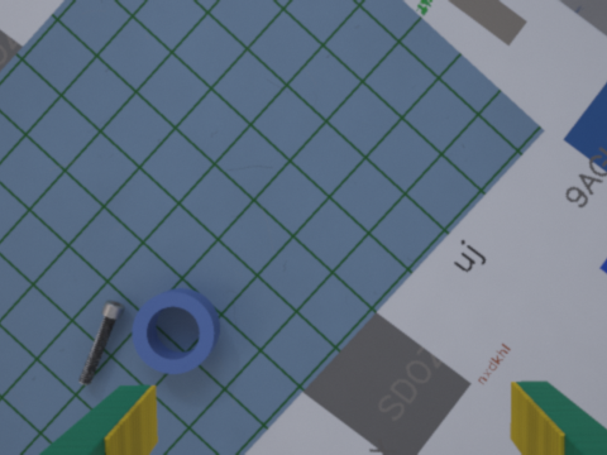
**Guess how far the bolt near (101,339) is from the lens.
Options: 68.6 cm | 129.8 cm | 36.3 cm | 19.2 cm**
36.3 cm

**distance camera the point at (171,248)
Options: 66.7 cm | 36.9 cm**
36.9 cm

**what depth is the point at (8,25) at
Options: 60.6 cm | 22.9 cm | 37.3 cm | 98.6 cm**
37.3 cm

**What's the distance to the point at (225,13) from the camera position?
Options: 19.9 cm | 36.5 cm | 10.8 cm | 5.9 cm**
36.5 cm

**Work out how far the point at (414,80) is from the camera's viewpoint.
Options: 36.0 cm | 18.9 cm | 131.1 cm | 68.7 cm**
36.0 cm

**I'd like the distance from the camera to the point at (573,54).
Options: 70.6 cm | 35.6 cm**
35.6 cm

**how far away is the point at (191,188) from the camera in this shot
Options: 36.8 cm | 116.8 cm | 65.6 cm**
36.8 cm

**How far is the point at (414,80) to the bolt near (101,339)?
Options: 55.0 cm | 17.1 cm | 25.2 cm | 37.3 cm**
25.2 cm

